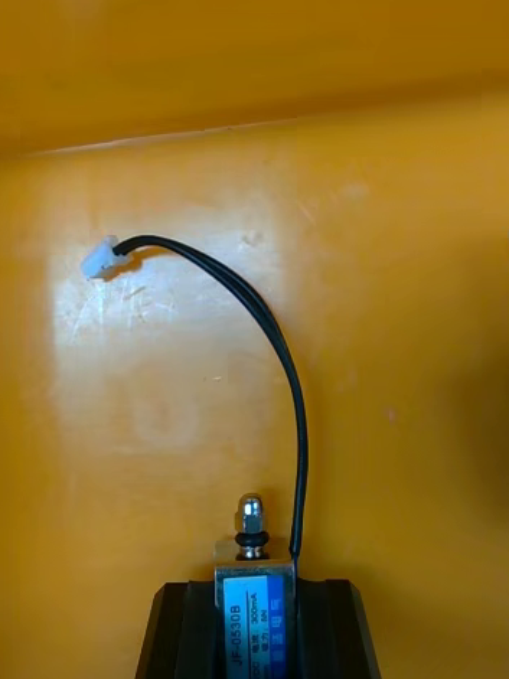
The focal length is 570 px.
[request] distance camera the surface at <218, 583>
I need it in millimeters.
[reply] 96 millimeters.
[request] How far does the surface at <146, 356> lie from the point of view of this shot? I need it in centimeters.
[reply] 11.3 centimeters, roughly.
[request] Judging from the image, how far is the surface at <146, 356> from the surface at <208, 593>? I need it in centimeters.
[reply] Looks like 4.5 centimeters.
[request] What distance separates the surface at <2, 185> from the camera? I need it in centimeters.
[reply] It's 11.8 centimeters away.
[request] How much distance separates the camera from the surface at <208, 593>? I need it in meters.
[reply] Roughly 0.098 meters from the viewpoint.
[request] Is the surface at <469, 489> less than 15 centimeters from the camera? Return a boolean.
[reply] true
